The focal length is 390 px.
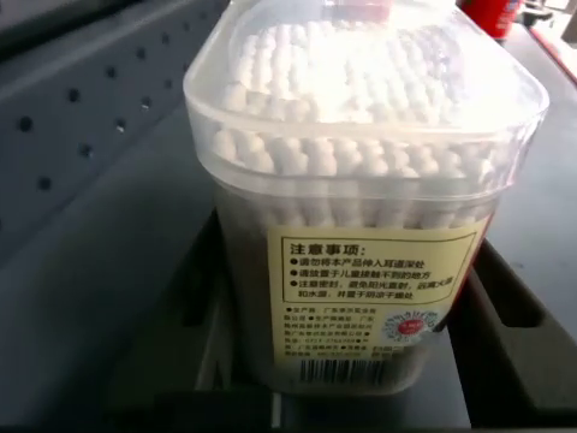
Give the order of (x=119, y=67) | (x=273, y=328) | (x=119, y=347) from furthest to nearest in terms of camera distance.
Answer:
(x=119, y=67) > (x=119, y=347) > (x=273, y=328)

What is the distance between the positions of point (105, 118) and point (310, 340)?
172mm

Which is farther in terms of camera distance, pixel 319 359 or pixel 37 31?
pixel 37 31

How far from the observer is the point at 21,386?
109 millimetres

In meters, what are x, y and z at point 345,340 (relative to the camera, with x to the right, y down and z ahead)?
(0.009, 0.020, 0.064)

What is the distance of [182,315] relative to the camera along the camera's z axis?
0.06m

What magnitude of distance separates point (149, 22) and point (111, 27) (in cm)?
2.5

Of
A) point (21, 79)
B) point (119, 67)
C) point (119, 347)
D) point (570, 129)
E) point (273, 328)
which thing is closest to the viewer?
point (273, 328)

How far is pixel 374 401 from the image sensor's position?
0.08 meters

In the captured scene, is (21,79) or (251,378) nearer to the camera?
(251,378)

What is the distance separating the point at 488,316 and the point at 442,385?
6.3 cm

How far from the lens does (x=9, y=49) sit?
15.3 cm

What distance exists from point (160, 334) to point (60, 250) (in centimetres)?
11.4

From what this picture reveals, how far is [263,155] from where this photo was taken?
0.146ft

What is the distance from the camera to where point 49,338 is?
12.1 centimetres

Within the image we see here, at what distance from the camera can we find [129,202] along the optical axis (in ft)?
0.56

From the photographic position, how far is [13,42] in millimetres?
155

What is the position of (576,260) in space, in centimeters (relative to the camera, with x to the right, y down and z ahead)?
(12.3, 1.9, 16.0)

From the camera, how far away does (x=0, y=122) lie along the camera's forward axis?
146 millimetres

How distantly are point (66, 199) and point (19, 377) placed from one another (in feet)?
0.27

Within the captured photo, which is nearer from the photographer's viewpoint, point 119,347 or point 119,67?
point 119,347

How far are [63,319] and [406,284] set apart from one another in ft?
0.38

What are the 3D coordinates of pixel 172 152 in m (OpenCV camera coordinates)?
(-0.059, -0.032, 0.201)
